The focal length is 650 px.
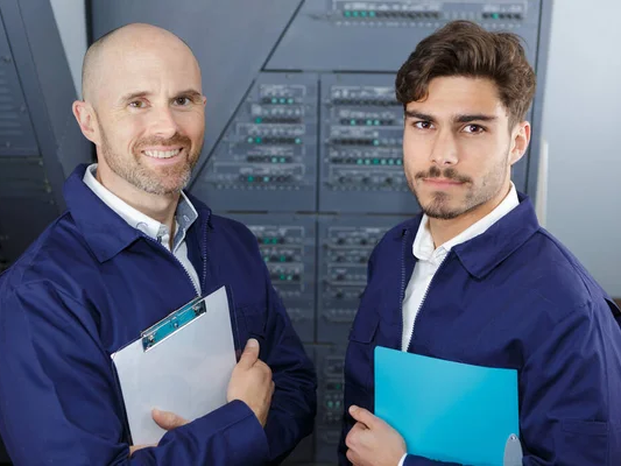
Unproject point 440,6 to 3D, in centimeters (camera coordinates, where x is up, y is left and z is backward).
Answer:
(75, -43, -215)

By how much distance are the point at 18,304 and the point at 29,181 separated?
3.83 ft

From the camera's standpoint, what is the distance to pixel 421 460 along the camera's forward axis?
119 centimetres

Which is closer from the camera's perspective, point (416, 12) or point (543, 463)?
point (543, 463)

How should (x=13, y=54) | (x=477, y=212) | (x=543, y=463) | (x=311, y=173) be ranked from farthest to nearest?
(x=311, y=173), (x=13, y=54), (x=477, y=212), (x=543, y=463)

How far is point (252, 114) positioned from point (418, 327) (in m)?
1.18

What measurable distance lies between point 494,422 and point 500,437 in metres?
0.03

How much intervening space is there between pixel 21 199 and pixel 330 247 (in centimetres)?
108

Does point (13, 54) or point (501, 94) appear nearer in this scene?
point (501, 94)

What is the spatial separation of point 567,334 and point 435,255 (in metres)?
0.35

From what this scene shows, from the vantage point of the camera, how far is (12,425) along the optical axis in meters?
1.11

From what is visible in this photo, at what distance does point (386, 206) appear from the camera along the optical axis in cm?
232

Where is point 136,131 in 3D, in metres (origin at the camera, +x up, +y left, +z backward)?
(0.21, 0.35, -1.33)

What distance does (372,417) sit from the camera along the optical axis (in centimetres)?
128

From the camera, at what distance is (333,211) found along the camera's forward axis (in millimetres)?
2336

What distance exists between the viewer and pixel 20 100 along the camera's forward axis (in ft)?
6.62

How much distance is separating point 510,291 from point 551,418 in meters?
0.23

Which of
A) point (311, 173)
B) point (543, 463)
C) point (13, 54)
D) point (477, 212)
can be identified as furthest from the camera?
point (311, 173)

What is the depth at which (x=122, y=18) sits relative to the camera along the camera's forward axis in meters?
2.17

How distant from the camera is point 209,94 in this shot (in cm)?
222

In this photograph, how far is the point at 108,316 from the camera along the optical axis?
121cm

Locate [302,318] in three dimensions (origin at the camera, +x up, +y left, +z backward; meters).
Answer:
(-0.32, 0.03, -2.41)

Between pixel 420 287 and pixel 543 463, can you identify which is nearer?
pixel 543 463
